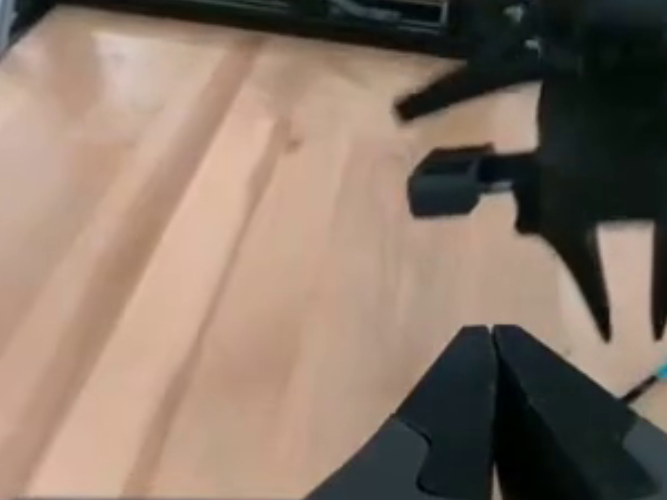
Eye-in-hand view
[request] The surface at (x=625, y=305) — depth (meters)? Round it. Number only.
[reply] 0.39
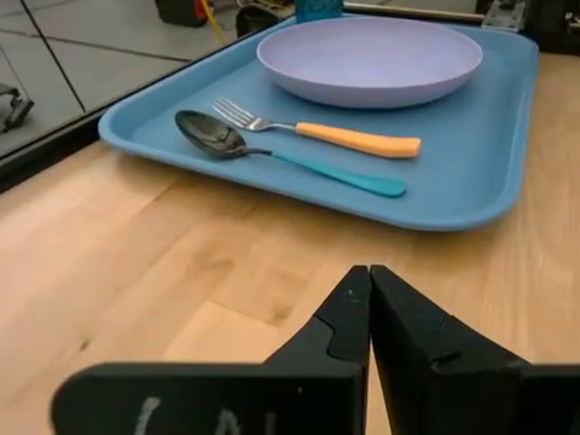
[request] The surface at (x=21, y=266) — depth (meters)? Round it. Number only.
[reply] 0.26
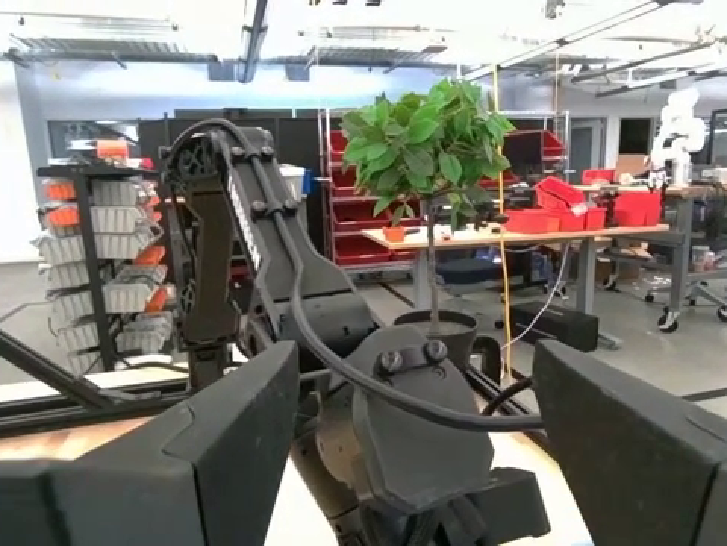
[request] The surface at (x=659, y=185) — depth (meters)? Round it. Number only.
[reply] 2.86
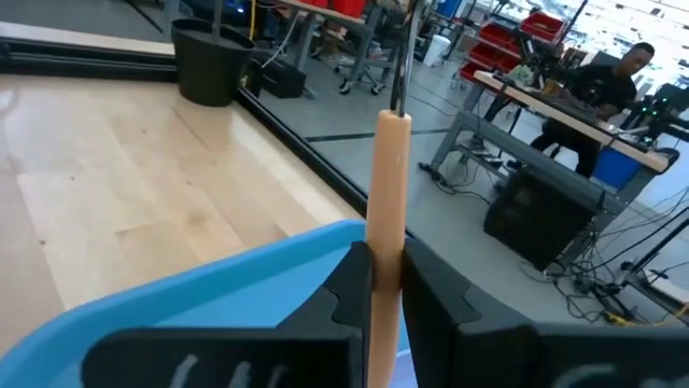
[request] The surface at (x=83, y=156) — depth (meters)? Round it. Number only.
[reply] 0.34
